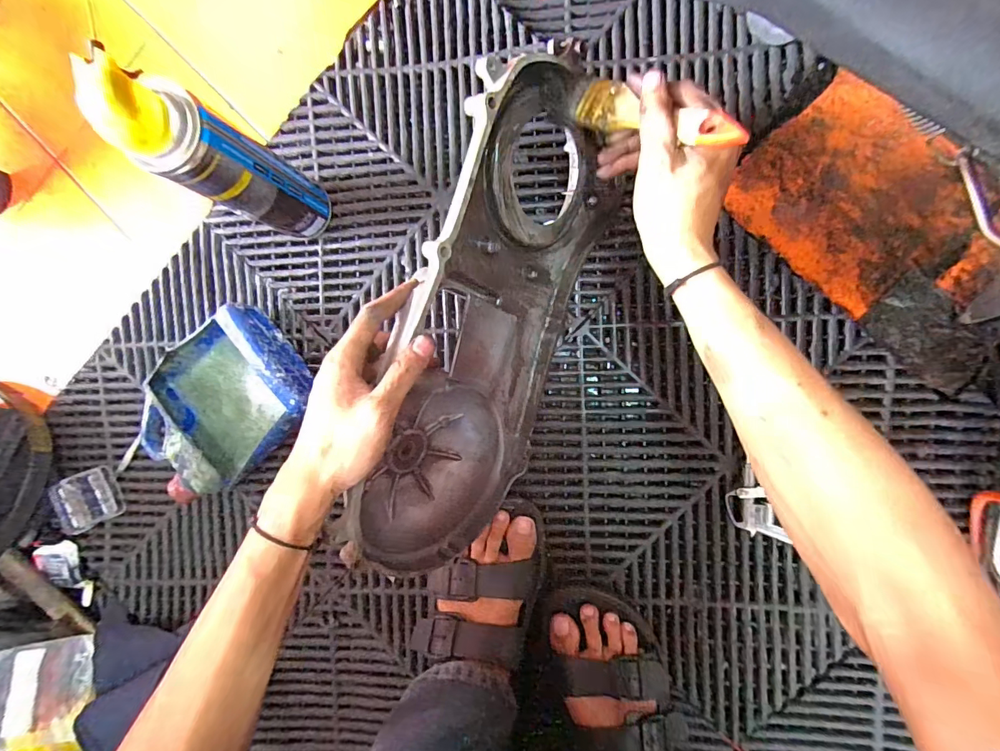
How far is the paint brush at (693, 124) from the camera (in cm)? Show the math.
Edges: (578, 99), (747, 142)
True size across the line of sight ≈ 12.6 cm
Size in pixels = √((747 - 578)² + (142 - 99)²) = 174 px
Focal length ≈ 450 px
Depth = focal length · true size / size in pixels = 450 · 12.6 / 174 = 32.6 cm
